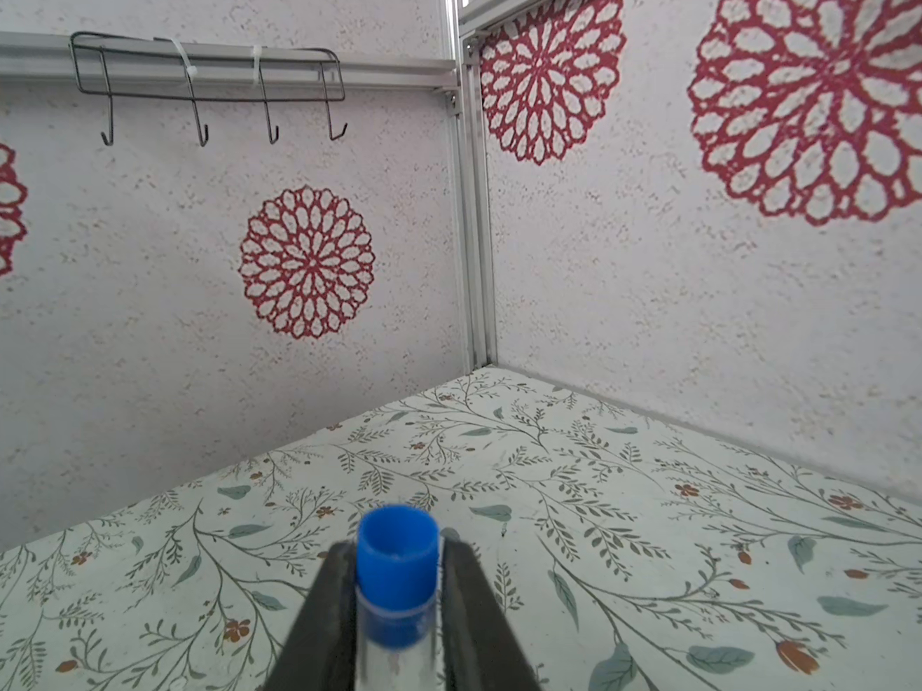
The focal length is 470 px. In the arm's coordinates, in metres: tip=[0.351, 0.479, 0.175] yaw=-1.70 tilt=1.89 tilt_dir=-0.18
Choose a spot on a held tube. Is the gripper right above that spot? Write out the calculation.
Held tube: pixel (393, 685)
Going straight down, the gripper lands at: (396, 568)
Error right in the image ~ -0.001 m
Error up in the image ~ -0.012 m
Image right, in the arm's axes = (cos(yaw), sin(yaw)) = (cos(-1.70), sin(-1.70)) = (-0.129, -0.992)
Image up, in the arm's axes = (-sin(yaw), cos(yaw)) = (0.992, -0.129)
Move = error right * image right + error up * image up = -0.001 * (-0.129, -0.992) + (-0.012) * (0.992, -0.129) = (-0.012, 0.003) m
Target = tip + move = (0.351, 0.479) + (-0.012, 0.003) = (0.339, 0.482) m
Distance to move = sqrt((-0.012)**2 + 0.003**2) = 0.012 m
Lined up (within 0.02 m)? 0.012 < 0.02, so yes
